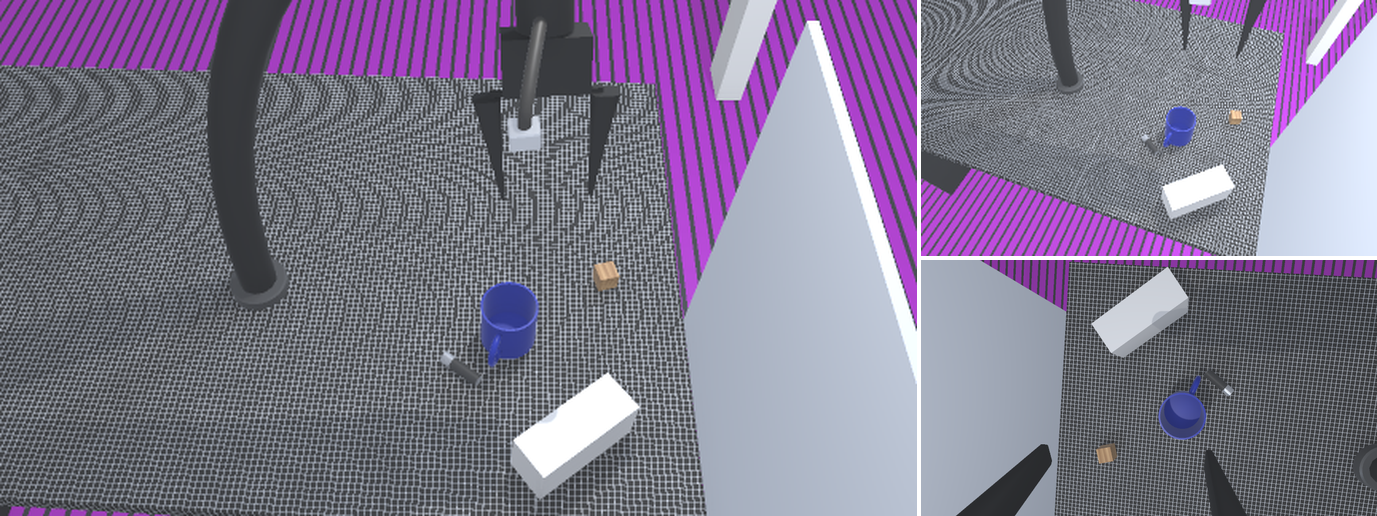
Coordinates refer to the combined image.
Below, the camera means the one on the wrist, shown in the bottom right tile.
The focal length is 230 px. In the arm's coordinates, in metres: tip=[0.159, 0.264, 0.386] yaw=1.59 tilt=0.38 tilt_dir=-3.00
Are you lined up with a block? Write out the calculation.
Block: pixel (1142, 314)
Going straight down, the gripper lands at: (1167, 403)
Gap right in the image ≈ -0.039 m
Gap up in the image ≈ 0.160 m
Image right, in the arm's axes = (cos(yaw), sin(yaw)) = (cos(1.59), sin(1.59)) = (-0.019, 1.000)
Image up, in the arm's axes = (-sin(yaw), cos(yaw)) = (-1.000, -0.019)
Move = gap right × image right + gap up × image up = -0.039 × (-0.019, 1.000) + 0.160 × (-1.000, -0.019) = (-0.159, -0.042) m
Target = tip + move = (0.159, 0.264) + (-0.159, -0.042) = (0.000, 0.222) m
Distance to move = √((-0.159)² + (-0.042)²) = 0.164 m
Lined up (within 0.02 m)? 0.164 ≥ 0.02, so no
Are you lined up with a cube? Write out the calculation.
Cube: pixel (1106, 453)
Going straight down, the gripper lands at: (1167, 403)
Gap right in the image ≈ -0.119 m
Gap up in the image ≈ -0.104 m
Image right, in the arm's axes = (cos(yaw), sin(yaw)) = (cos(1.59), sin(1.59)) = (-0.019, 1.000)
Image up, in the arm's axes = (-sin(yaw), cos(yaw)) = (-1.000, -0.019)
Move = gap right × image right + gap up × image up = -0.119 × (-0.019, 1.000) + (-0.104) × (-1.000, -0.019) = (0.106, -0.117) m
Target = tip + move = (0.159, 0.264) + (0.106, -0.117) = (0.265, 0.147) m
Distance to move = √(0.106² + (-0.117)²) = 0.158 m
Lined up (within 0.02 m)? 0.158 ≥ 0.02, so no
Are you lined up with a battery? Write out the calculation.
Battery: pixel (1219, 382)
Going straight down, the gripper lands at: (1167, 403)
Gap right in the image ≈ 0.103 m
Gap up in the image ≈ 0.046 m
Image right, in the arm's axes = (cos(yaw), sin(yaw)) = (cos(1.59), sin(1.59)) = (-0.019, 1.000)
Image up, in the arm's axes = (-sin(yaw), cos(yaw)) = (-1.000, -0.019)
Move = gap right × image right + gap up × image up = 0.103 × (-0.019, 1.000) + 0.046 × (-1.000, -0.019) = (-0.048, 0.102) m
Target = tip + move = (0.159, 0.264) + (-0.048, 0.102) = (0.111, 0.366) m
Distance to move = √((-0.048)² + 0.102²) = 0.113 m
Lined up (within 0.02 m)? 0.113 ≥ 0.02, so no
